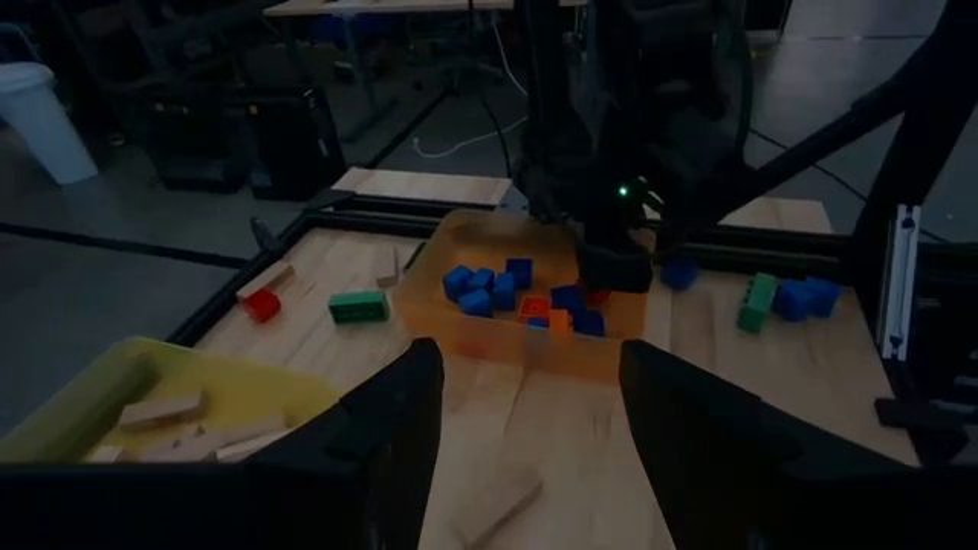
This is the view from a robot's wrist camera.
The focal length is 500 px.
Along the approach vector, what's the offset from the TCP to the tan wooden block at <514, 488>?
Roughly 0.219 m ahead of the tips.
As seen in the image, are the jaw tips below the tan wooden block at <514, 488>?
No.
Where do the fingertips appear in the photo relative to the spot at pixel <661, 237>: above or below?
In the photo, the fingertips are below the spot at pixel <661, 237>.
